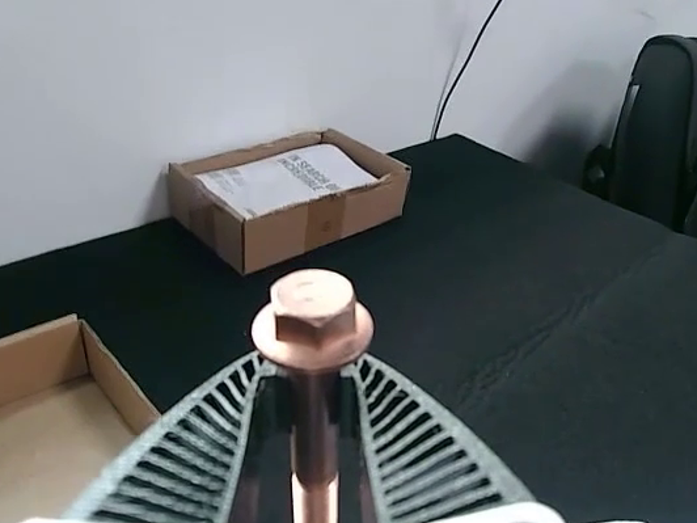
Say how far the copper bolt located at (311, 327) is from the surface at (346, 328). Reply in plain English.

I'd say 0.008 m.

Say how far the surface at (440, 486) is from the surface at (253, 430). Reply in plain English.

I'd say 0.036 m.

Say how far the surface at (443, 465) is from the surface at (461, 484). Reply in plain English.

I'd say 0.004 m.

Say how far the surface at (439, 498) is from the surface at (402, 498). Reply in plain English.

I'd say 0.005 m.

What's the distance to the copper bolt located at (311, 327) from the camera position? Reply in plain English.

0.114 m from the camera.

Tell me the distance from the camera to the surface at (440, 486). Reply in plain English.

It's 0.087 m away.

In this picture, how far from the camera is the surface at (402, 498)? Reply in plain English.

0.086 m from the camera.

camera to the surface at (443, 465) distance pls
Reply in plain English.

Close to 0.091 m.

